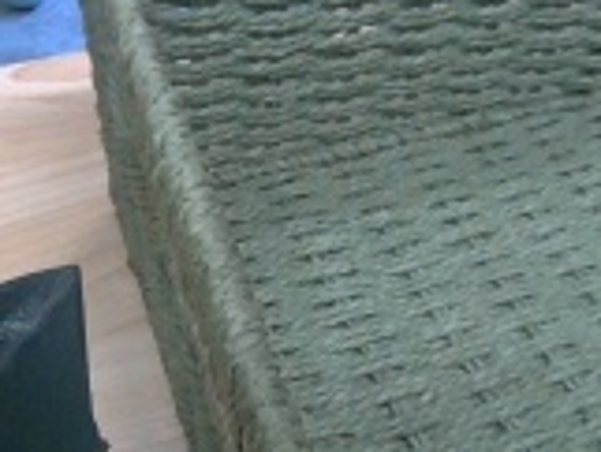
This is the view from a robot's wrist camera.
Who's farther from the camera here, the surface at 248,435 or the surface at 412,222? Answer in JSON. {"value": "surface at 412,222"}
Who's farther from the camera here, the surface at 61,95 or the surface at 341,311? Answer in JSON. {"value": "surface at 61,95"}
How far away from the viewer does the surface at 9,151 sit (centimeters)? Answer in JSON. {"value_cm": 30.3}
